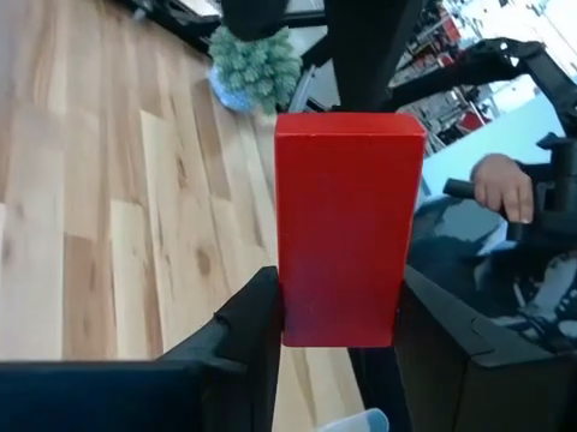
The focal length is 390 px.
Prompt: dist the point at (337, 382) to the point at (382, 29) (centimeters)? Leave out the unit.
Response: 51.5

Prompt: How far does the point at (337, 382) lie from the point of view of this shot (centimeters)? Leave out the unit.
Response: 54.0

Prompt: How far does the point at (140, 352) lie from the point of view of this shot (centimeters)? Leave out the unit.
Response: 34.8

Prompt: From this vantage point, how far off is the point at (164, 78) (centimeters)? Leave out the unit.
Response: 56.8

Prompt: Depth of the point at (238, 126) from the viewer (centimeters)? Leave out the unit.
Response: 66.4

